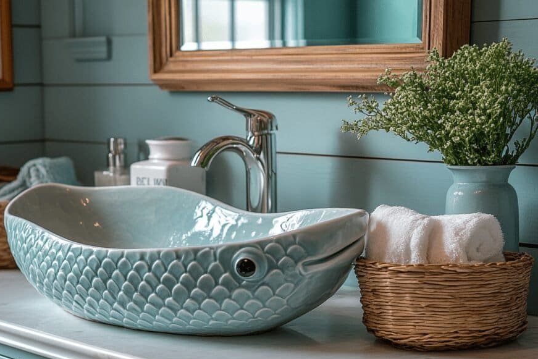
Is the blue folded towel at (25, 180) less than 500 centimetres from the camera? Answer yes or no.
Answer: yes
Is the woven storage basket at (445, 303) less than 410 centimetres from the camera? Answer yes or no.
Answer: yes
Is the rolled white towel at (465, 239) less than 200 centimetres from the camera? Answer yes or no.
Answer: yes
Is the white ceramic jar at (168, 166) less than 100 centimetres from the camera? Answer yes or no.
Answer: no
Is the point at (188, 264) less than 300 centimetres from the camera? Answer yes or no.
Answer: yes
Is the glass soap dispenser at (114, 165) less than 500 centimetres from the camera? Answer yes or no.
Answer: yes
